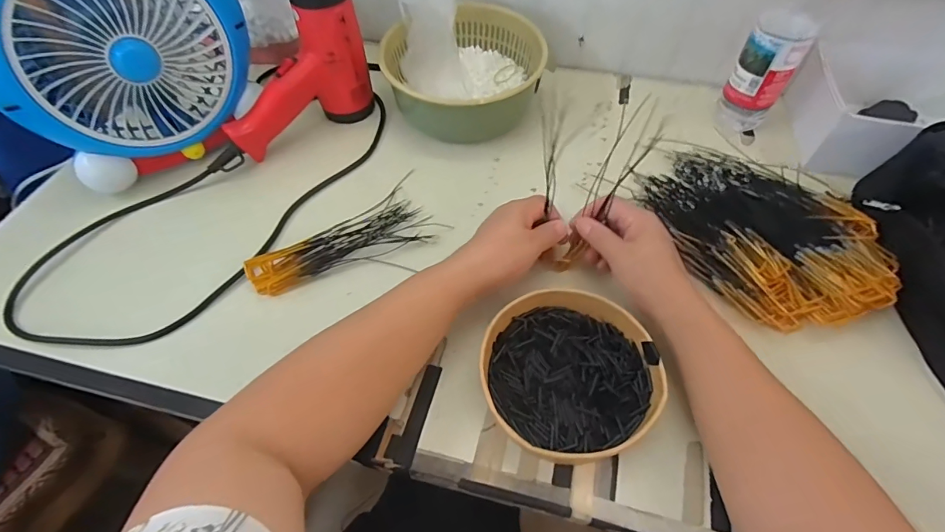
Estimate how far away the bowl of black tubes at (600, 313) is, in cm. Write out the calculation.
Opposite edges: (480, 376), (667, 376)
Actual size ≈ 15.9 cm
Apparent size = 667 - 480 = 187 px
Focal length ≈ 450 px
Depth = focal length · actual size / apparent size = 450 · 15.9 / 187 = 38.3 cm
